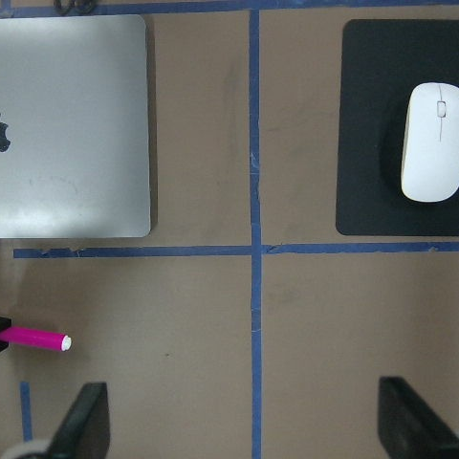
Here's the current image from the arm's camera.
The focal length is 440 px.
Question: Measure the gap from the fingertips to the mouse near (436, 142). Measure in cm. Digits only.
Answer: 34.7

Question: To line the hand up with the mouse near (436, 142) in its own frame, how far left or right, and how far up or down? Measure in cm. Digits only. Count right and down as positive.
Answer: [19.8, -10.9]

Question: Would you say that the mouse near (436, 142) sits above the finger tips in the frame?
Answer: yes

